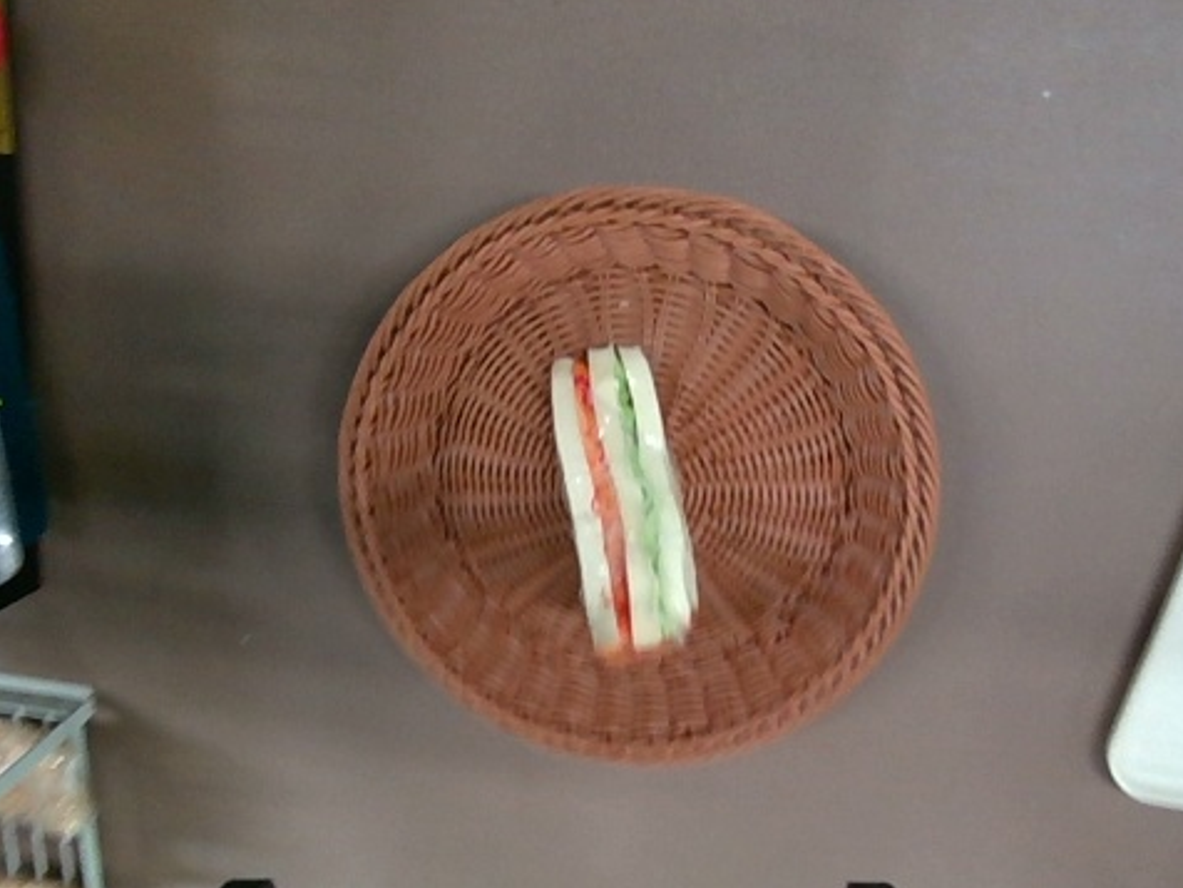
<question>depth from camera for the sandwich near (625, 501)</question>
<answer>43.7 centimetres</answer>
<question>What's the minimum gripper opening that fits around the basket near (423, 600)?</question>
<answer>29.2 centimetres</answer>
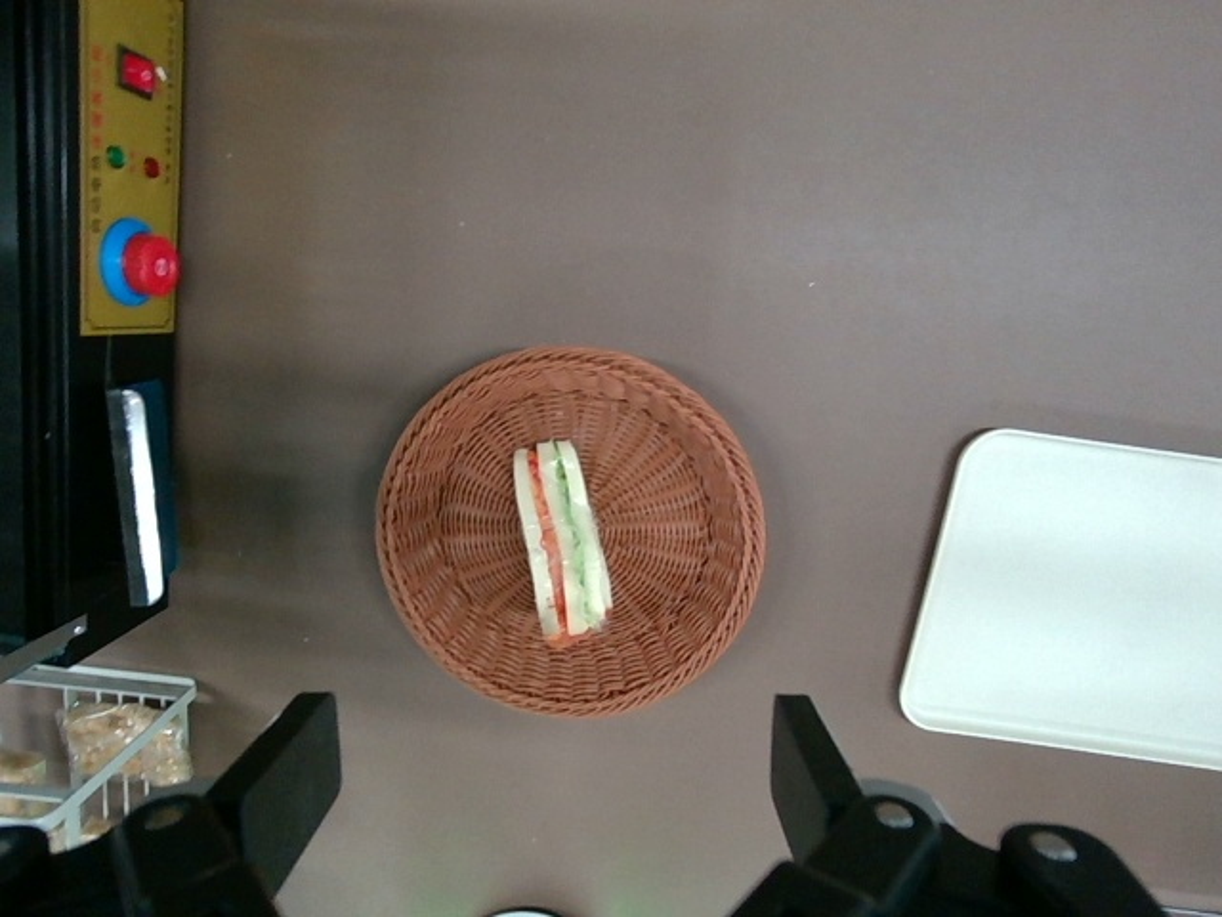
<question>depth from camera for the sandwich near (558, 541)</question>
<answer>52.2 centimetres</answer>
